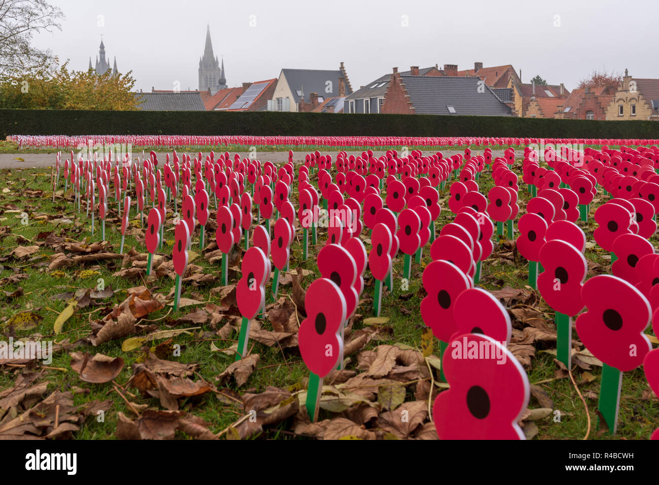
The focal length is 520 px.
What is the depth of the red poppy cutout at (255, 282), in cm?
212.7
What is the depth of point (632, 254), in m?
2.342
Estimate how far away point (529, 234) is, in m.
2.947
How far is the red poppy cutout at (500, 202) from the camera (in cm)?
418.8
